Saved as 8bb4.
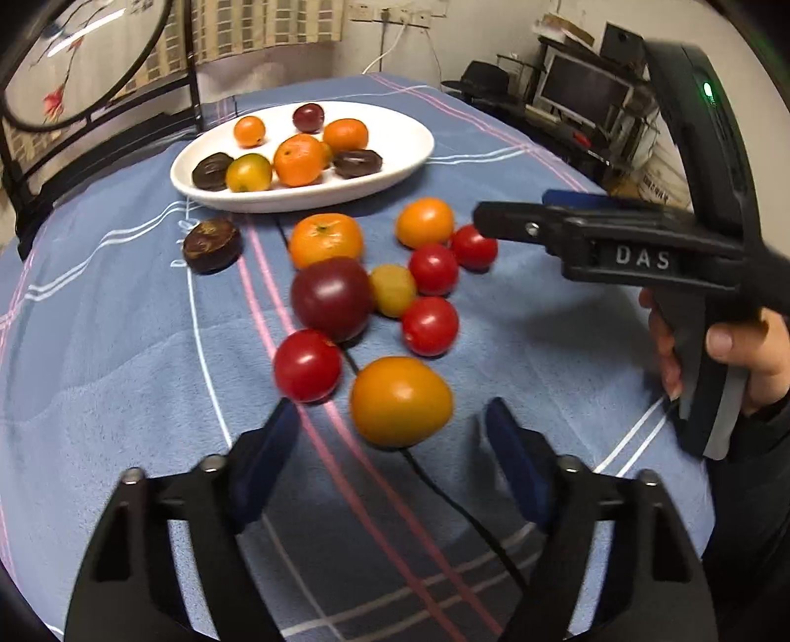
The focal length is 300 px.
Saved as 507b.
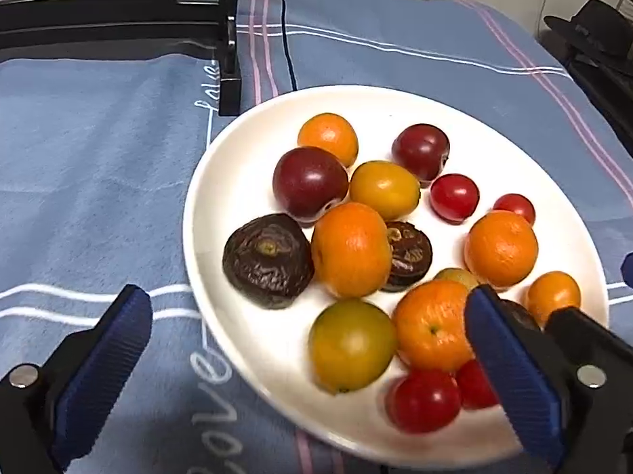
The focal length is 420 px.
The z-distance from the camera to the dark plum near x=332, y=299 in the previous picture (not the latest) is 13.0 cm.
